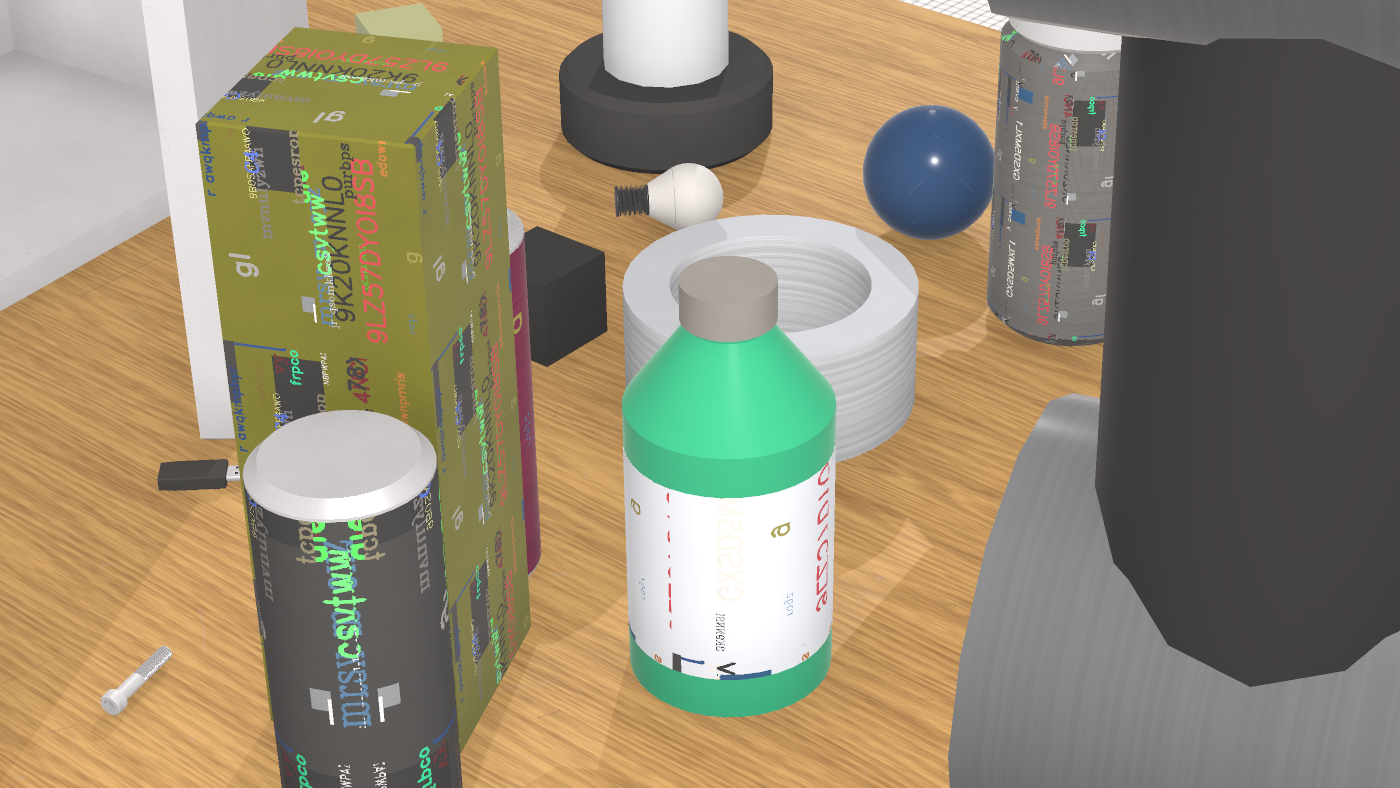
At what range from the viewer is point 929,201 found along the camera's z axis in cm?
105.1

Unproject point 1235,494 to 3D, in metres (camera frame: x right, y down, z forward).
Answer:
(0.105, 0.020, 0.499)

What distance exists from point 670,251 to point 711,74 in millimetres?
190

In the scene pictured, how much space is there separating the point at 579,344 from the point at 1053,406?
0.46m

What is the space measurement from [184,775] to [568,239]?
0.31 meters

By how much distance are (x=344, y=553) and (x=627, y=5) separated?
0.49 meters

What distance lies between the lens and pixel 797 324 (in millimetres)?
1006

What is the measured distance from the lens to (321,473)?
689 mm

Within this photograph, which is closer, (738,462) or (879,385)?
(738,462)

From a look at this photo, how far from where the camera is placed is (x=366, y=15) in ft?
3.98

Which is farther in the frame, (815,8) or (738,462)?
(815,8)

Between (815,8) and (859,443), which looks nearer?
(859,443)

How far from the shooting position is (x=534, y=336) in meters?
0.99

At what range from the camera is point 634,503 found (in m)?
0.79

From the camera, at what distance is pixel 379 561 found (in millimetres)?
688

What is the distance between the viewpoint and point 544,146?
1.17 m

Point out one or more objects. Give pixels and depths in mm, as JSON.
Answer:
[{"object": "bottle", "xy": [729, 503], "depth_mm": 768}, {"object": "box", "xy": [381, 289], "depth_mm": 713}]

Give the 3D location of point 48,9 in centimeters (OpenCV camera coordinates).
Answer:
(-30.9, -18.3, 120.8)
